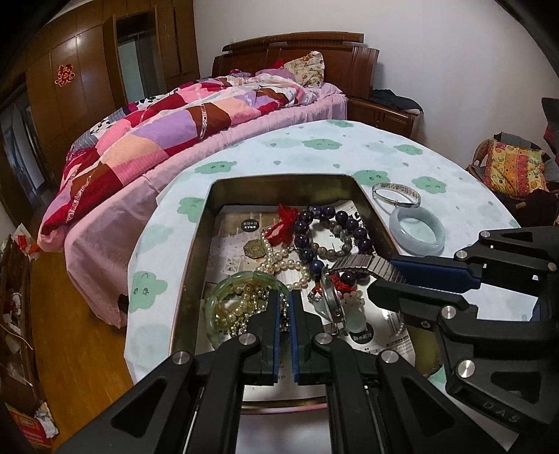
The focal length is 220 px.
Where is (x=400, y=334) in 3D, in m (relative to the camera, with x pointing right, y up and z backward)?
(0.089, -0.070, -0.133)

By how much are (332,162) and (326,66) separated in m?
1.687

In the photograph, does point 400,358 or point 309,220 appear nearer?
point 400,358

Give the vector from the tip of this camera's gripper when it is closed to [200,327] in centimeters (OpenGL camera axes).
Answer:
(-6.0, -2.9, -1.2)

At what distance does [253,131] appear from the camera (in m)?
0.901

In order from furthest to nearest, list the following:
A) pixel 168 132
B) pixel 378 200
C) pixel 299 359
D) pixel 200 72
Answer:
pixel 200 72 → pixel 168 132 → pixel 378 200 → pixel 299 359

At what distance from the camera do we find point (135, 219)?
2.018 ft

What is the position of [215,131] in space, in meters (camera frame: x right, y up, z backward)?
(-0.289, 0.475, -0.815)

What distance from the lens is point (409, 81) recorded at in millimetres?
1160

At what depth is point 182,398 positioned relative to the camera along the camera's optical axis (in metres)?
0.049

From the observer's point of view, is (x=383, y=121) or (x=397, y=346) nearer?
(x=397, y=346)

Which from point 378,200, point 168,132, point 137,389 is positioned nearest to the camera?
point 137,389

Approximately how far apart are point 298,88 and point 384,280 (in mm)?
1405

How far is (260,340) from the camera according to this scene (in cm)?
7.9

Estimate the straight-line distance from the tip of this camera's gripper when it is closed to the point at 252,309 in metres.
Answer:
0.030

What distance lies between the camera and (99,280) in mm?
558

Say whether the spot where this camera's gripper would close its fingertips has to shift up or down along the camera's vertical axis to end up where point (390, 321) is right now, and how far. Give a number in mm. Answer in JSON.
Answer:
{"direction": "down", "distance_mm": 28}

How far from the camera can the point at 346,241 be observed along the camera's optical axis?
7.71 inches

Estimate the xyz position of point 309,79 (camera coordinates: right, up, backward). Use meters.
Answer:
(0.210, 1.245, -1.310)

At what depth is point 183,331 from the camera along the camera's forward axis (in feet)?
0.366

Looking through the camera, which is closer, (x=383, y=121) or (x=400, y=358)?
(x=400, y=358)

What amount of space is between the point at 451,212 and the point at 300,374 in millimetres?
302

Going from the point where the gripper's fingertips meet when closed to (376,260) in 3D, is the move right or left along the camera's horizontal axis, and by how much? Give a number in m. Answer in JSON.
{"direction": "right", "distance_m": 0.054}

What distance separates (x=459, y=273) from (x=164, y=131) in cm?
91.5

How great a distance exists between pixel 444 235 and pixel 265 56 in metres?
2.355

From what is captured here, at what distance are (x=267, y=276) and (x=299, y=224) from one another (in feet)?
0.208

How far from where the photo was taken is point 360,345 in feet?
0.437
